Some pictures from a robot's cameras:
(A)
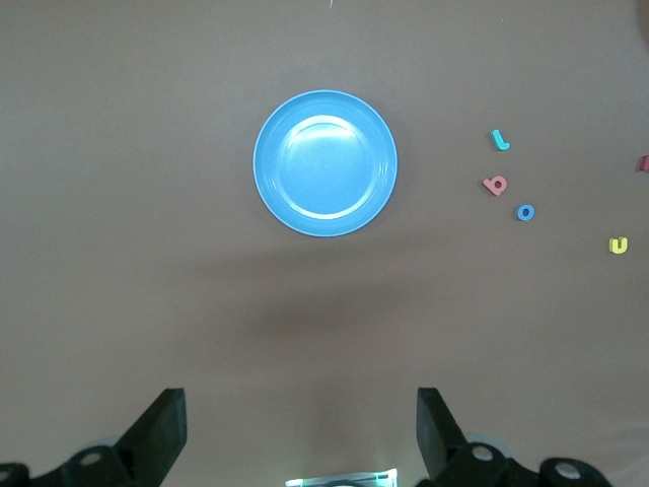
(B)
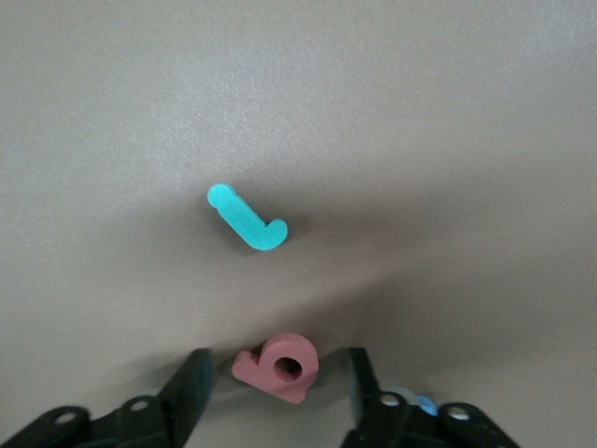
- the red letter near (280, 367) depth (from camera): 15 cm.
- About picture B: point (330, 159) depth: 14 cm.
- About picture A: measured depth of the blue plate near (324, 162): 56 cm.
